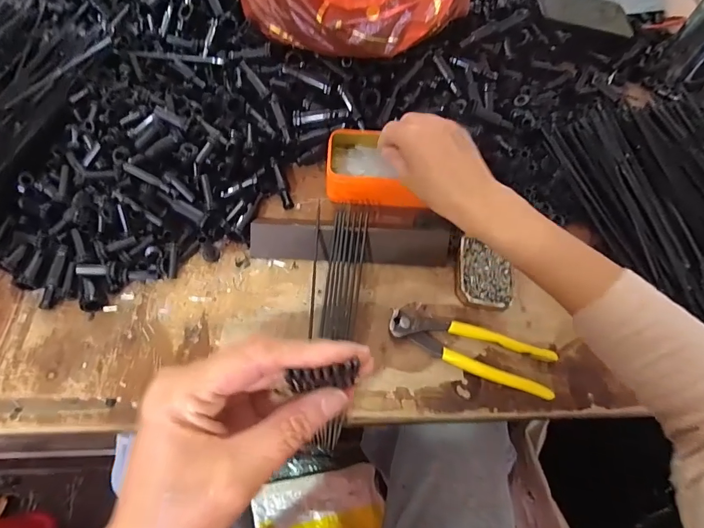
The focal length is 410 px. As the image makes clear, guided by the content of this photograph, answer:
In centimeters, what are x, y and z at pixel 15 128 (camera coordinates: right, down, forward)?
(-35.0, -14.2, 41.6)

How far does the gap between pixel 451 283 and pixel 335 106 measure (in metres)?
0.25

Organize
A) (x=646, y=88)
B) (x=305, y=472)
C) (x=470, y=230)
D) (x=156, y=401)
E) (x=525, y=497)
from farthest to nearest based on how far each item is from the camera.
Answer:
1. (x=305, y=472)
2. (x=525, y=497)
3. (x=646, y=88)
4. (x=470, y=230)
5. (x=156, y=401)

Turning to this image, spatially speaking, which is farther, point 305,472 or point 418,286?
point 305,472

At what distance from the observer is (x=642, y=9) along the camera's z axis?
0.66m

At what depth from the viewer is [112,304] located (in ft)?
1.39

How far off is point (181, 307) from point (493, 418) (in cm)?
32.7

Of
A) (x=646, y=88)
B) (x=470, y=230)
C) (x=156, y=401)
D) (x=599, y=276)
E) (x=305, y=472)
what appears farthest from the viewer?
(x=305, y=472)

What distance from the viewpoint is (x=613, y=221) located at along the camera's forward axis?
0.47 metres

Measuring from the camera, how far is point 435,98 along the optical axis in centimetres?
51.4

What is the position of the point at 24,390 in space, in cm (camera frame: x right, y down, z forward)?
(-30.3, 11.7, 38.3)

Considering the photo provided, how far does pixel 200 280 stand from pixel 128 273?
72mm

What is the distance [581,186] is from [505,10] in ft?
0.87

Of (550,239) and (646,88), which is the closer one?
(550,239)

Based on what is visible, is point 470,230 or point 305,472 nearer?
point 470,230

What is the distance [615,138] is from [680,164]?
0.07 metres

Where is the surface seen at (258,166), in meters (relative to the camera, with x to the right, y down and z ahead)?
(-0.111, -0.117, 0.482)

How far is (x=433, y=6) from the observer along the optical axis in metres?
0.42

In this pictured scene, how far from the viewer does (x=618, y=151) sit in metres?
0.49

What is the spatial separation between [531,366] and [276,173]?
13.81 inches

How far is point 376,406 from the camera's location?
1.303 ft

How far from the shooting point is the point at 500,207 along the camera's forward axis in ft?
1.14

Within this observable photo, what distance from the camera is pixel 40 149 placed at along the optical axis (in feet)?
1.43
